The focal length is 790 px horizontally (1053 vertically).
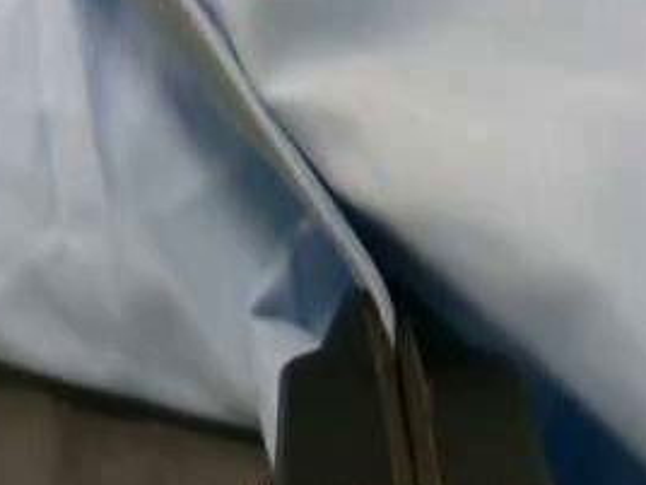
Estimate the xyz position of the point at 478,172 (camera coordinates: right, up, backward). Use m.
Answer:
(0.024, 0.008, -0.124)

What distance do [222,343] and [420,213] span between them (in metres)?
0.05

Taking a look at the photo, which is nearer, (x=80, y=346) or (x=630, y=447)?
(x=630, y=447)

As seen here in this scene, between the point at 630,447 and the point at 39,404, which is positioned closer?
the point at 630,447

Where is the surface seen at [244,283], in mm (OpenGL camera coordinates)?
(-16, -6, -158)

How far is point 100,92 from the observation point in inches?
6.88

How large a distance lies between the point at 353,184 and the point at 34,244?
0.256 feet

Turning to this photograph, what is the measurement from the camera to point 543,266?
0.391 ft

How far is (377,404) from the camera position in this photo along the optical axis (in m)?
0.12

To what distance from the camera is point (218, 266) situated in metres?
0.16

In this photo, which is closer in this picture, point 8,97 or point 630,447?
point 630,447

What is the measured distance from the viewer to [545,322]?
4.69 inches

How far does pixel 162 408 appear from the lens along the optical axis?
170mm

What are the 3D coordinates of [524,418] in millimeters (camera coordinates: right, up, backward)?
(29, -19, -111)

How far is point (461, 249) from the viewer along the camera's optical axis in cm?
12.1

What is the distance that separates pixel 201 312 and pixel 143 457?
2.9 centimetres

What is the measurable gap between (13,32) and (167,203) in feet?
0.17

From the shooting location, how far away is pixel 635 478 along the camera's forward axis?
12.1cm

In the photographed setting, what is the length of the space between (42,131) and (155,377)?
4.8 cm

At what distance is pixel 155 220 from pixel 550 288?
0.08 m

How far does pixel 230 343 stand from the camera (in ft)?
0.52
